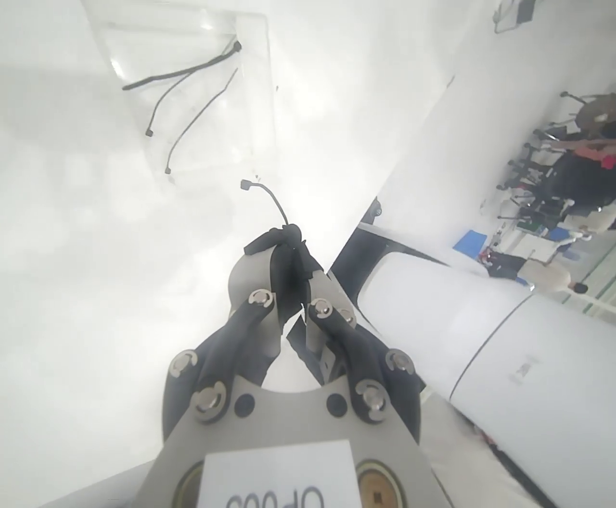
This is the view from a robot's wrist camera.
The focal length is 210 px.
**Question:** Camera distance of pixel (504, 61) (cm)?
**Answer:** 161.1

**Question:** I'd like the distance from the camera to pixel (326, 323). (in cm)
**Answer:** 8.4

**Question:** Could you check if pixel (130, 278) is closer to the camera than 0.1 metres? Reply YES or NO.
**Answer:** NO

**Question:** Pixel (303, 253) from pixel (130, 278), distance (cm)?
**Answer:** 17.5

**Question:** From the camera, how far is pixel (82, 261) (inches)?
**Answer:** 6.8

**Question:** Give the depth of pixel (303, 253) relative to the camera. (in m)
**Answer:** 0.127

